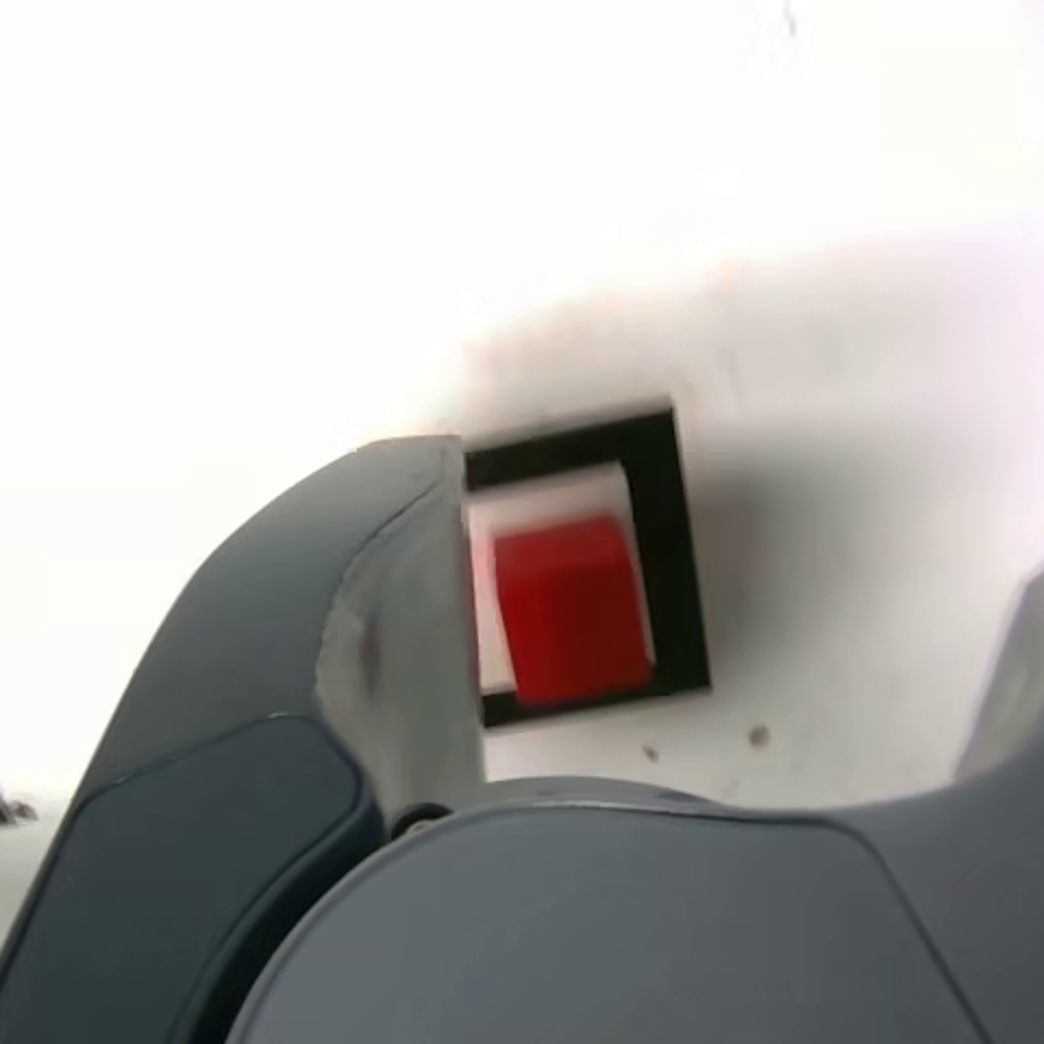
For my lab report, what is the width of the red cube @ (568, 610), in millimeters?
Maybe 40 mm.
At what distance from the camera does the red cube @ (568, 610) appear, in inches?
It's roughly 9.9 in from the lens.
